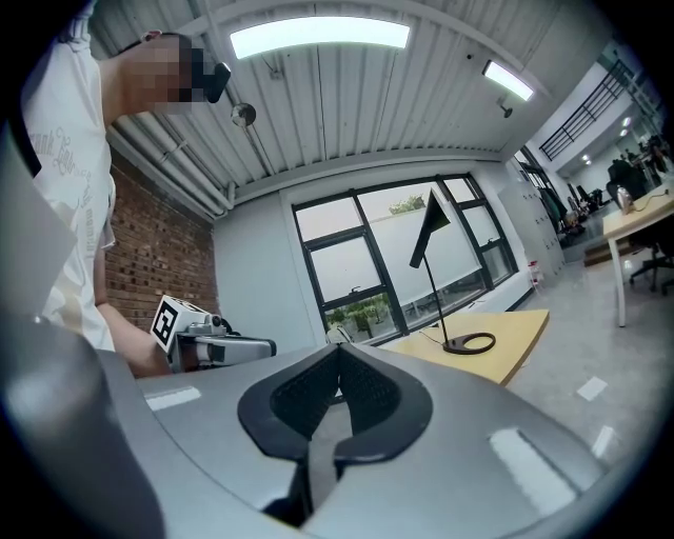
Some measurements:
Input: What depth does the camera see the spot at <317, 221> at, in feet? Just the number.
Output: 7.4
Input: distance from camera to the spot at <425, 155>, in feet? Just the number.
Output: 6.7
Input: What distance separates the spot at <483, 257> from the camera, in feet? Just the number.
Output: 6.7
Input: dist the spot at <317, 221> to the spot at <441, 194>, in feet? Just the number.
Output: 7.4
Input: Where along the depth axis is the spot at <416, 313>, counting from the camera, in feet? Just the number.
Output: 6.6
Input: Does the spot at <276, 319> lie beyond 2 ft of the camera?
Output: Yes
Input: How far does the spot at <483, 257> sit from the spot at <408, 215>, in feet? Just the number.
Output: 4.8
